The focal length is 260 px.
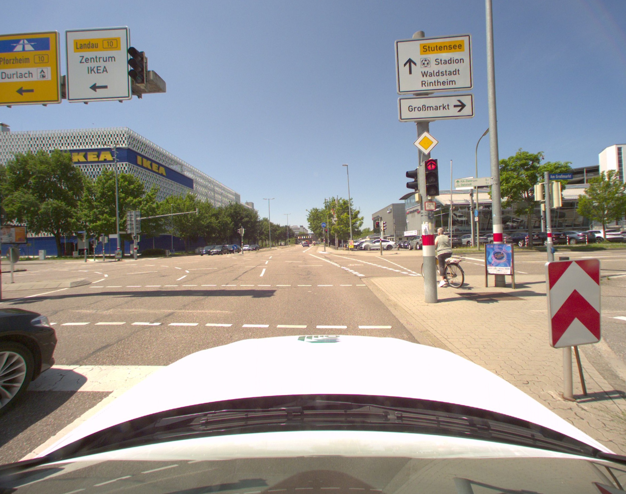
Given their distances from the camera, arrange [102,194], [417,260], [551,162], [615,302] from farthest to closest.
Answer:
[102,194]
[551,162]
[417,260]
[615,302]

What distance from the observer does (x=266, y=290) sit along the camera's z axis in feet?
25.3

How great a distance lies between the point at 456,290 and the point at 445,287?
0.36m

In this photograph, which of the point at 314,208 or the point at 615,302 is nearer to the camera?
the point at 615,302

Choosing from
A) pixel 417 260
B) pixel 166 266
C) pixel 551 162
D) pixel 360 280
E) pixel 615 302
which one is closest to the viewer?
pixel 615 302

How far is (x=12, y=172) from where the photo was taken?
143ft

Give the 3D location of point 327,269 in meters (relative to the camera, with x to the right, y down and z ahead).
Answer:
(0.72, 1.10, 12.67)

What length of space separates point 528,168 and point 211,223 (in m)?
56.4

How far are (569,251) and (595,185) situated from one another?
38.1 ft

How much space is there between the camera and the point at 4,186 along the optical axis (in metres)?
43.6

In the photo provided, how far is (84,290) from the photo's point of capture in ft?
27.9

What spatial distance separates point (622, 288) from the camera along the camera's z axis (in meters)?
6.64

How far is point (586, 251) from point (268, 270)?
21370 millimetres

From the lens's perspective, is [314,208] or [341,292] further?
[314,208]

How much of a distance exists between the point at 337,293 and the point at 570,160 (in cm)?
2201

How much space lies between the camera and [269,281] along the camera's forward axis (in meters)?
9.42

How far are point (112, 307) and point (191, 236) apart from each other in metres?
56.3

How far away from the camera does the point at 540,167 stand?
740 inches

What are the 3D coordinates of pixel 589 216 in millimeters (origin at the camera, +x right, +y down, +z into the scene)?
(26529, -2910, 24320)

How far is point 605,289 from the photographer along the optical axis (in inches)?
260

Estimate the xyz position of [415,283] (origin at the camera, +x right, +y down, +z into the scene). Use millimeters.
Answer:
(3314, 1156, 8322)

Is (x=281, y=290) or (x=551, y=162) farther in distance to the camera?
(x=551, y=162)

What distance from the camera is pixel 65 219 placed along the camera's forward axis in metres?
43.5
